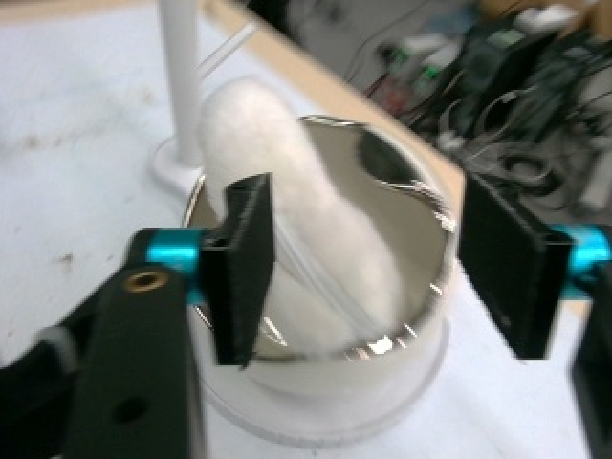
> Depth of the surface at (308, 414) from the viewer, in millimeters? A rough figure will do.
~211 mm
> Depth of the surface at (379, 211) from the viewer, in millimeters? A rough figure will do.
~191 mm
> Depth of the surface at (169, 364) from the viewer, in millimeters? A rough figure will do.
~56 mm
> Depth of the surface at (454, 366) from the viewer, in millimeters? A rough figure will do.
~248 mm
> Depth of the surface at (138, 266) from the viewer, in millimeters? A rough figure will do.
~78 mm
